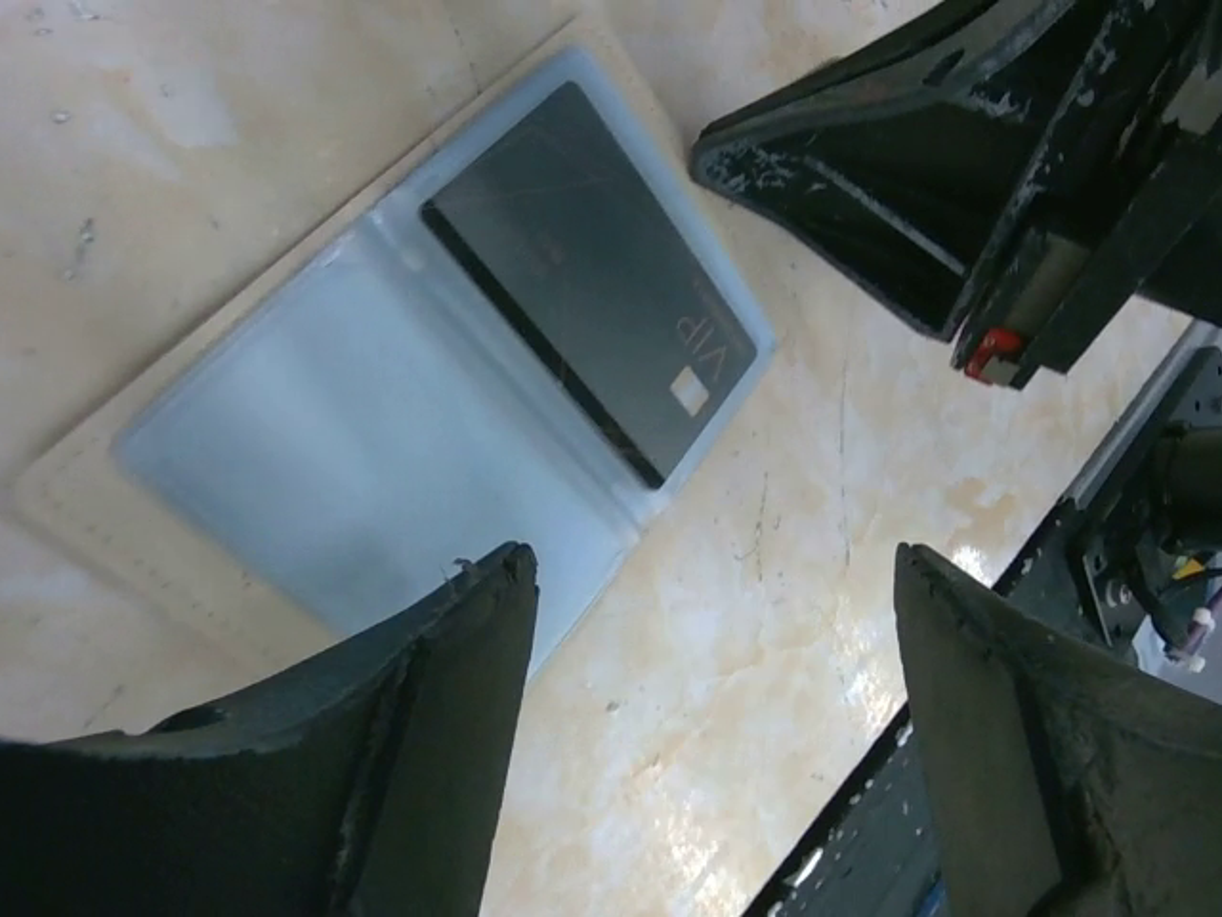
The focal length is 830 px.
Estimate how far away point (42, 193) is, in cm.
13.5
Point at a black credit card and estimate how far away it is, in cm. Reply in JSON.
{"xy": [548, 220], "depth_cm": 18.6}
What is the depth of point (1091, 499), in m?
0.381
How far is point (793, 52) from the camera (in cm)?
25.1
